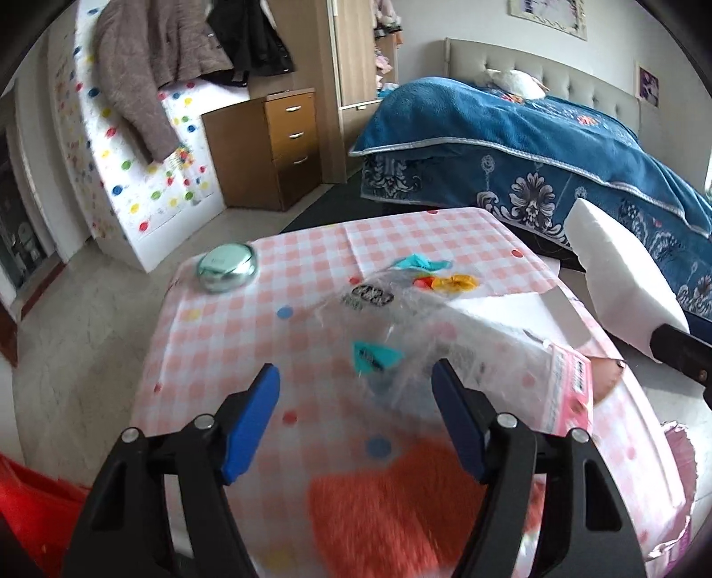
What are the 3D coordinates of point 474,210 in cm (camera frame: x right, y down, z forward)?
(17.3, -13.1, 35.5)

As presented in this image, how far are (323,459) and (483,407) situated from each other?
0.11 meters

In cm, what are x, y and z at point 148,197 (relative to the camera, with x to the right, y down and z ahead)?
(-94.0, -46.9, 91.9)

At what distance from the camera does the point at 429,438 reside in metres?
0.14

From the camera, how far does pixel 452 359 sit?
14.7 centimetres

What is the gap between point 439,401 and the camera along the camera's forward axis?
101 millimetres

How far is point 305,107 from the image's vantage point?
111.1 cm

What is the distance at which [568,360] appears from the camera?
129mm

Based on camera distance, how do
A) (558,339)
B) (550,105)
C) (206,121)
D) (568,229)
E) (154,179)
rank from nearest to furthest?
(568,229)
(558,339)
(154,179)
(206,121)
(550,105)

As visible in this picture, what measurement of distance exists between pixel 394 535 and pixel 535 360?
0.12 meters

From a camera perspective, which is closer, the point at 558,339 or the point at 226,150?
the point at 558,339

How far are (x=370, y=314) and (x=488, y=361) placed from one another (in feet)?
0.27

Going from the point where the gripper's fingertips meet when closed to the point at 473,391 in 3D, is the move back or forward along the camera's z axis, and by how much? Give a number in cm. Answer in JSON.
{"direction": "back", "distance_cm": 4.4}

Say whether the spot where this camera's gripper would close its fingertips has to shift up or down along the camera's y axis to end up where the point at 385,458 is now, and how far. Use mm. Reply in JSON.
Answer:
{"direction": "down", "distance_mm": 58}

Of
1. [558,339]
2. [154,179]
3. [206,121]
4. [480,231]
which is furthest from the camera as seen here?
[206,121]

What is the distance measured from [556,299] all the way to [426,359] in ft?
0.56

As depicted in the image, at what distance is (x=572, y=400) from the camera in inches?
4.26

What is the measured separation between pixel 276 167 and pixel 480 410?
4.272ft

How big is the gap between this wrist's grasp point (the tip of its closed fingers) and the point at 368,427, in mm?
52

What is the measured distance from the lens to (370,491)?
0.11 metres

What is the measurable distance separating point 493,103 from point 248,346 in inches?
19.51

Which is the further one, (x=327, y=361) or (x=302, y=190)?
(x=302, y=190)

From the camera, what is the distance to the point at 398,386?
0.464 ft

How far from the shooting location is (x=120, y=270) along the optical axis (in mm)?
1114

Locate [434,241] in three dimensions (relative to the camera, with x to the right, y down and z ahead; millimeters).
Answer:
(89, -67, 296)

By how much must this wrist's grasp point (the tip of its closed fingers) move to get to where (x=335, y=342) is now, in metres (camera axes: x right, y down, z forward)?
(-0.015, -0.003, 0.076)

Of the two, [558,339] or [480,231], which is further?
[480,231]
